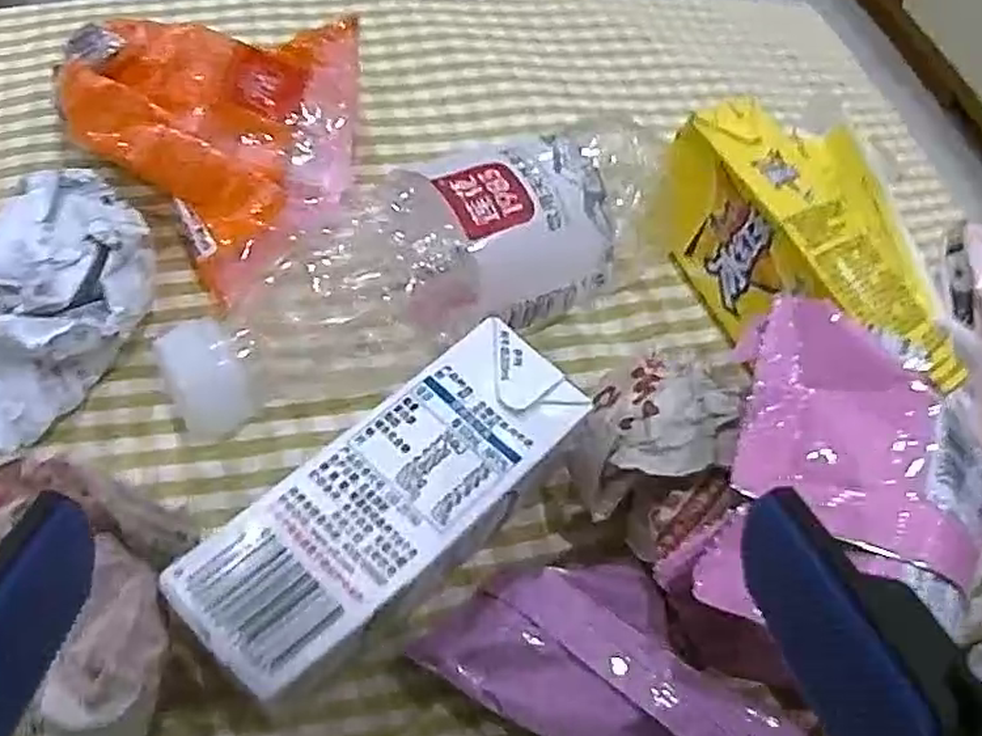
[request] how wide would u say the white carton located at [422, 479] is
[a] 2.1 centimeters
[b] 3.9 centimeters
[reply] [b]
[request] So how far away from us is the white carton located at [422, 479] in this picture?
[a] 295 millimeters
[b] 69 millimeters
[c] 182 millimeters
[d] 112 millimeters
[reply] [c]
